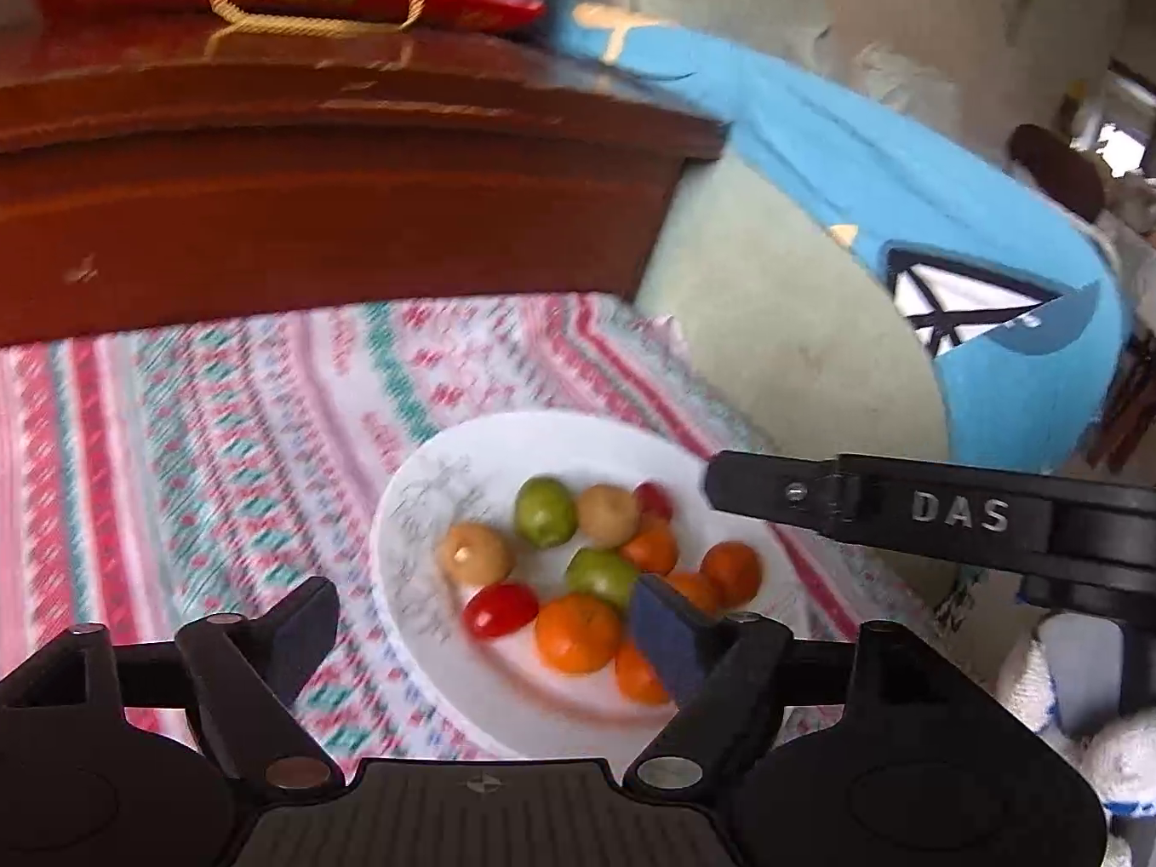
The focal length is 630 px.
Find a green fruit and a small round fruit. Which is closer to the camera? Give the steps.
Green fruit: pixel (543, 509), depth ≈ 26.6 cm
Small round fruit: pixel (576, 628), depth ≈ 22.4 cm
Comparison: 22.4 < 26.6
Answer: small round fruit
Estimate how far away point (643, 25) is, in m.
0.431
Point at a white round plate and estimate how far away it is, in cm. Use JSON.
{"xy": [515, 705], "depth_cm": 21.2}
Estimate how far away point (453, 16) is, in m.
0.432
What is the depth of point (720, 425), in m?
0.378
